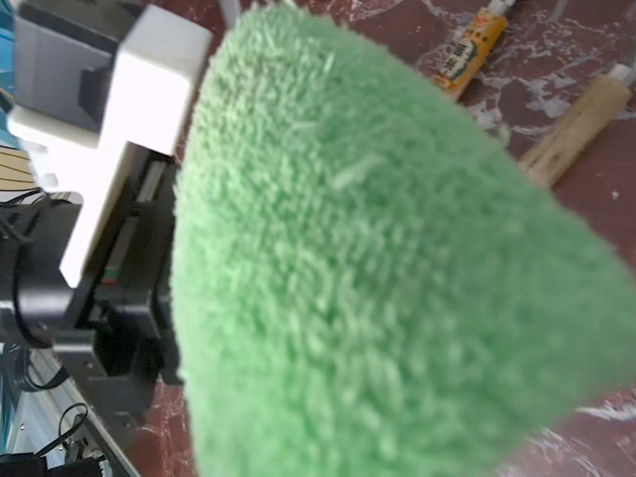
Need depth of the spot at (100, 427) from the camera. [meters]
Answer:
It's 0.586 m away.
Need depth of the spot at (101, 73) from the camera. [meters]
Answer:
It's 0.100 m away.
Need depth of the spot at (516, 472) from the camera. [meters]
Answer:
It's 0.289 m away.
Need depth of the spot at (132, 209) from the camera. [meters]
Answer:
It's 0.162 m away.
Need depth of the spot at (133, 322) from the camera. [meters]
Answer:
It's 0.143 m away.
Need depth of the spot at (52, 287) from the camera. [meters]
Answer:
It's 0.156 m away.
